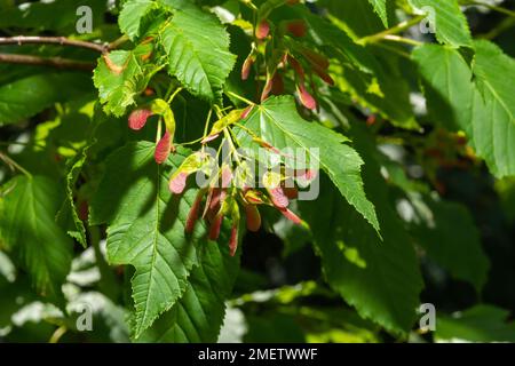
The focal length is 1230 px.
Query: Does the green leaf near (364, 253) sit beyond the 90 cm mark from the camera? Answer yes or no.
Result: no
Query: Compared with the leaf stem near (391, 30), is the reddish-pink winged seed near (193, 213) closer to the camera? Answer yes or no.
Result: yes
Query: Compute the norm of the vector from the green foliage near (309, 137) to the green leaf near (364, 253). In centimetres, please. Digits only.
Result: 13.5
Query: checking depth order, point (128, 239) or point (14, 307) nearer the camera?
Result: point (128, 239)
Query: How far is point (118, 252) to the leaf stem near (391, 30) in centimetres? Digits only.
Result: 20.2
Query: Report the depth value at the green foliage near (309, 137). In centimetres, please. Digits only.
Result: 46.0
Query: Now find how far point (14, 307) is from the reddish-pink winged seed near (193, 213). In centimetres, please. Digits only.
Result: 24.1
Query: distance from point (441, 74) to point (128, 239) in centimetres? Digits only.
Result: 19.1
